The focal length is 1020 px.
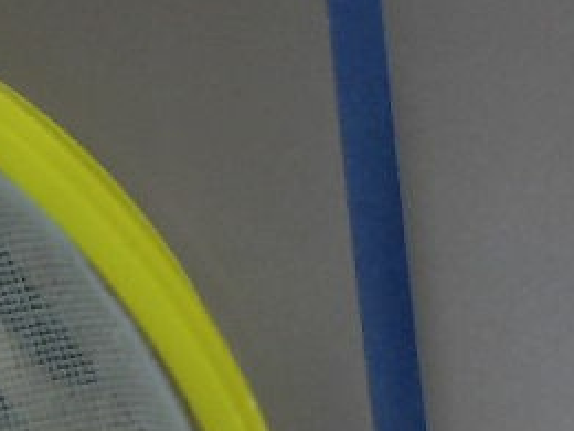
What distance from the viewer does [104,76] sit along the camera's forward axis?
0.178 m

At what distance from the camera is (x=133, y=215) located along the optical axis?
141 millimetres

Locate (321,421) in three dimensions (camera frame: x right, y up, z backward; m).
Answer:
(0.006, -0.038, -0.189)

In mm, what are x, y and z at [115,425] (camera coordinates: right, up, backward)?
(-27, -33, -159)

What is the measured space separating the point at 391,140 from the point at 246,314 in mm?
41

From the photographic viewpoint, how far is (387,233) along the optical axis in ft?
0.618

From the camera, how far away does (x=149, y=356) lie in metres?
0.153

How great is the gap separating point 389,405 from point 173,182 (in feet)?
0.187

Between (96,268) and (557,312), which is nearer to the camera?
(96,268)

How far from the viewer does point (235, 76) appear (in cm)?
18.2

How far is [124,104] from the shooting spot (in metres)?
0.179

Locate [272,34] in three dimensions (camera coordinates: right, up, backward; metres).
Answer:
(-0.003, 0.032, -0.182)

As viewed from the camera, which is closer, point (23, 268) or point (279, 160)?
point (23, 268)

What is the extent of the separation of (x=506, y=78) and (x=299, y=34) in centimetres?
3.9

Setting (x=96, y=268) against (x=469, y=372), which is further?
(x=469, y=372)

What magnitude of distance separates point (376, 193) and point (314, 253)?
0.051 ft

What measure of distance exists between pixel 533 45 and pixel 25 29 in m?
0.091

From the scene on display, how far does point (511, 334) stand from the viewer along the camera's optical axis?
0.194 meters

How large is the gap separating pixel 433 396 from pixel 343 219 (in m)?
0.037

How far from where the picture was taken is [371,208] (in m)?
0.188

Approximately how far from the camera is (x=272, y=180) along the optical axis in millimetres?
184
